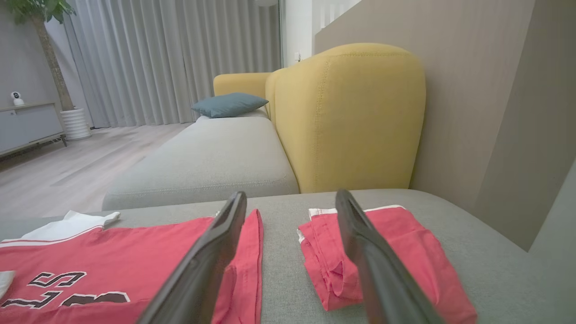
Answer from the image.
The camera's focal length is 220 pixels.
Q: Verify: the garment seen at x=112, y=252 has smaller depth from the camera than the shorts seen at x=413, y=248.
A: No.
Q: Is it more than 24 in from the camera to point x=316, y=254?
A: No.
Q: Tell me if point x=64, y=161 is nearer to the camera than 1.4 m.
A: No.
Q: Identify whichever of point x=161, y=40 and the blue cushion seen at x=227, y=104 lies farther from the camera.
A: Point x=161, y=40.
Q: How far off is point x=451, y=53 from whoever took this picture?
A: About 0.486 m.
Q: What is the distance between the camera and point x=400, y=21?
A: About 0.647 m.
